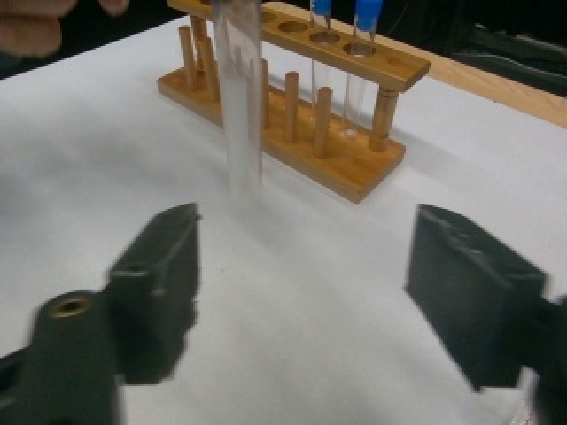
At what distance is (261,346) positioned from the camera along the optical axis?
0.694 feet

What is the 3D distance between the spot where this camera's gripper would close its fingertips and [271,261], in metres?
0.141

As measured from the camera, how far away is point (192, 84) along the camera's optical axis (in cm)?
36.1

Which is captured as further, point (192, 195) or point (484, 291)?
point (192, 195)

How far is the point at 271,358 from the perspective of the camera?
0.680ft

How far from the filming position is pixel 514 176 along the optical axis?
31.1cm

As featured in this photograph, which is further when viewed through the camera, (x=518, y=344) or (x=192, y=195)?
(x=192, y=195)

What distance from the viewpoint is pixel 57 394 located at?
0.153 ft

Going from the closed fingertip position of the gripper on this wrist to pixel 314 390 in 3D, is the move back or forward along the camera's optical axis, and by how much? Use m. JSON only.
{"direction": "forward", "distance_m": 0.084}

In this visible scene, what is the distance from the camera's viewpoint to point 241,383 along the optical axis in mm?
198

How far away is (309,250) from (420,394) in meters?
0.104

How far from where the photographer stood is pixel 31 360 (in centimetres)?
5.2

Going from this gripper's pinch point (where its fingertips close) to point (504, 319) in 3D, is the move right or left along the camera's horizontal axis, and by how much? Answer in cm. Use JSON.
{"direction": "right", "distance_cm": 3.6}

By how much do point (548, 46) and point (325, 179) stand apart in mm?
2126

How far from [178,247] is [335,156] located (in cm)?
23.8

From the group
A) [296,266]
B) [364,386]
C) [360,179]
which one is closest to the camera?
[364,386]

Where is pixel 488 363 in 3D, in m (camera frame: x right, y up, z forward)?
(0.039, -0.029, 0.074)

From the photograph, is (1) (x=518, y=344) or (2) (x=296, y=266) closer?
(1) (x=518, y=344)

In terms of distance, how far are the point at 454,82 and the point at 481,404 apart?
1.213 feet

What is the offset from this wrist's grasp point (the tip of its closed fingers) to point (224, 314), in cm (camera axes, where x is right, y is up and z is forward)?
(-3.9, -5.3, 11.2)

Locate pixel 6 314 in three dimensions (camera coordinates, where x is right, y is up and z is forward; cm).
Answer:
(-16.5, -6.1, 22.0)

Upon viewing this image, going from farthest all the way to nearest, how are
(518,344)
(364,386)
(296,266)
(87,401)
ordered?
(296,266) → (364,386) → (518,344) → (87,401)

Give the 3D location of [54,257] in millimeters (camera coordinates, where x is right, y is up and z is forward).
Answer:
(-152, -30, 248)

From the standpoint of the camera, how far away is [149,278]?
0.066 m

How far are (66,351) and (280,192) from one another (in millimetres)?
245

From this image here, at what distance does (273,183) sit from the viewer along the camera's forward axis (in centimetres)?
30.1

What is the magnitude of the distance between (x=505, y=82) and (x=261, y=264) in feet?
1.274
